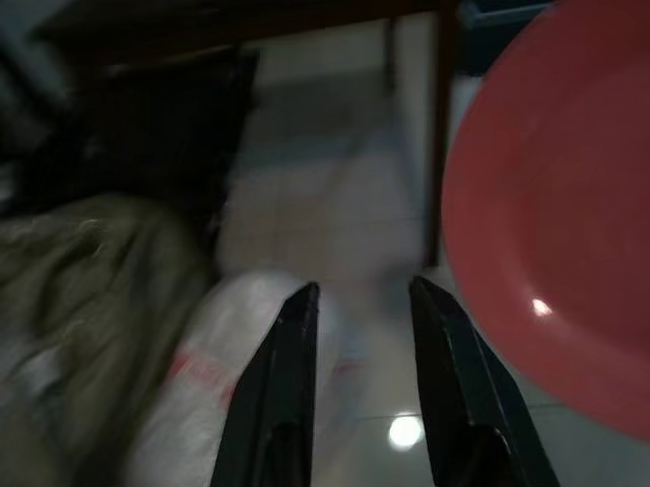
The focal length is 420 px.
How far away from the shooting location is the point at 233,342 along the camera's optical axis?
74.0 cm

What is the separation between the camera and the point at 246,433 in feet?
0.22

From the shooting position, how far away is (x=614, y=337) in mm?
209

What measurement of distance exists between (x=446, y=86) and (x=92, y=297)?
0.67 m

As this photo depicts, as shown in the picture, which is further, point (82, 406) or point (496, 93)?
point (82, 406)

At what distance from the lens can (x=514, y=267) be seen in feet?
0.72

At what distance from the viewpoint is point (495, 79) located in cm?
20.9

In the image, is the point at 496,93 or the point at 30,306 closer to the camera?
the point at 496,93

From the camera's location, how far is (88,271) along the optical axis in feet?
2.29

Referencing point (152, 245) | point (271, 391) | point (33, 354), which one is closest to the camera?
point (271, 391)

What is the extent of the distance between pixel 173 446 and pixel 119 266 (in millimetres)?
311

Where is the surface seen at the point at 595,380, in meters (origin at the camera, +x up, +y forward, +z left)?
(-0.071, 0.211, -0.134)

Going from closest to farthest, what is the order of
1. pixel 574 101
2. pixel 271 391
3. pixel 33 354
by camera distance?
pixel 271 391 < pixel 574 101 < pixel 33 354

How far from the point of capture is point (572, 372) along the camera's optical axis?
0.710 feet

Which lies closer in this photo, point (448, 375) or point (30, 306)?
point (448, 375)

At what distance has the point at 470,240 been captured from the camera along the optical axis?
236 mm

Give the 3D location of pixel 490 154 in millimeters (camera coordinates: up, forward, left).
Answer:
(44, 212, -81)

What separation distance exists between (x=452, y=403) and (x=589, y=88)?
0.605 ft

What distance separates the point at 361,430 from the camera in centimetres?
84.5

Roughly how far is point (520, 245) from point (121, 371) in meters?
0.63

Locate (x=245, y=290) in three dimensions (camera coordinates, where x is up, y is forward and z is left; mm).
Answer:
(-93, 789, 159)

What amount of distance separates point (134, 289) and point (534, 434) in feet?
2.37

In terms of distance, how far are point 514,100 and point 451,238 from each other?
8.0 cm
